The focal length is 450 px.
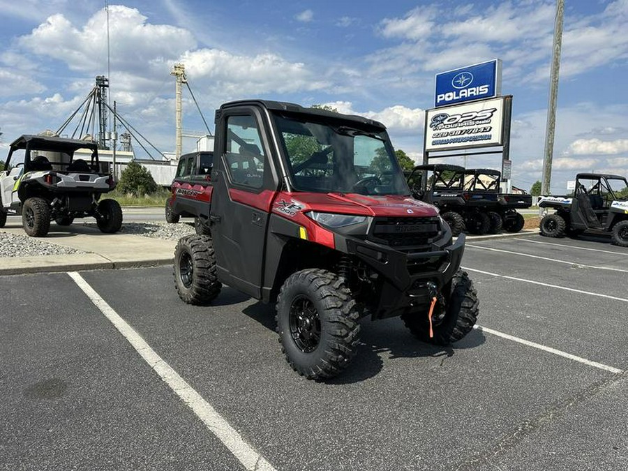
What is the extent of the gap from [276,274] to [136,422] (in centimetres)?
155

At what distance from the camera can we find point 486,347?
14.5 ft

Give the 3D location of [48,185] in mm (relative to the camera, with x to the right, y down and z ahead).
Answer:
(-5842, -1106, 9992)

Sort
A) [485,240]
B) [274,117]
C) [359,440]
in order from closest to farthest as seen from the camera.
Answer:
[359,440], [274,117], [485,240]

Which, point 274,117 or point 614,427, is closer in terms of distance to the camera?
point 614,427

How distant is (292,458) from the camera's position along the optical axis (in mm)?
2504

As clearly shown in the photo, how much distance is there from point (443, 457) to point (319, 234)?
5.38 ft

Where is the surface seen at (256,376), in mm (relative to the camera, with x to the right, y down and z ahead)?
(-446, 1091, 3516)

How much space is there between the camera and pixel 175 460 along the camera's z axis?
2422mm

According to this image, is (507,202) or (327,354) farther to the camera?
(507,202)

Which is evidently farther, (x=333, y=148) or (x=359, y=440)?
(x=333, y=148)

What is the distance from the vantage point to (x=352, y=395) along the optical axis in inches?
129

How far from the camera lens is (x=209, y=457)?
2.47 m

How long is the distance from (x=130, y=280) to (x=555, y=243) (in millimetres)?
12863

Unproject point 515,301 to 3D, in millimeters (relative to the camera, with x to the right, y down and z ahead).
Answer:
(2817, 928, 6355)

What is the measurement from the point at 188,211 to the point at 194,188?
1.30ft

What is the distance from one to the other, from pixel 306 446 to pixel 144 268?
557 centimetres

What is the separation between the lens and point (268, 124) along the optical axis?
398 centimetres

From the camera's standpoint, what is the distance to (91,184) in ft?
34.5

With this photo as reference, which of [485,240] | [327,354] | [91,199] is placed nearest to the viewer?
[327,354]

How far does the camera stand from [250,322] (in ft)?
16.0

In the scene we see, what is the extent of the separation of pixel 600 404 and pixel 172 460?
2.96 metres

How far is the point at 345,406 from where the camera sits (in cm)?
311
